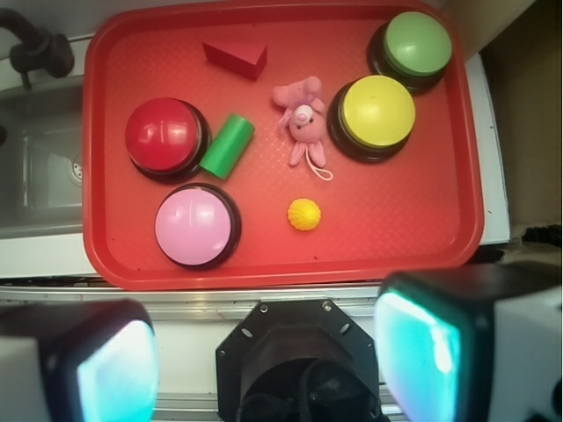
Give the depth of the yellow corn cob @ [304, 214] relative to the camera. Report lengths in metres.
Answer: 0.285 m
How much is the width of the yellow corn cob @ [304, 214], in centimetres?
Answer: 3.2 cm
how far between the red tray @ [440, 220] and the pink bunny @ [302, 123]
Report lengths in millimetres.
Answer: 181 mm
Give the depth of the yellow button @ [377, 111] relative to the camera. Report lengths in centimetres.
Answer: 27.1 cm
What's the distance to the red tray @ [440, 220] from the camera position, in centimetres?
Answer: 30.5 cm
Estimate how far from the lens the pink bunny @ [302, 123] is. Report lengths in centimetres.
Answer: 27.5 cm
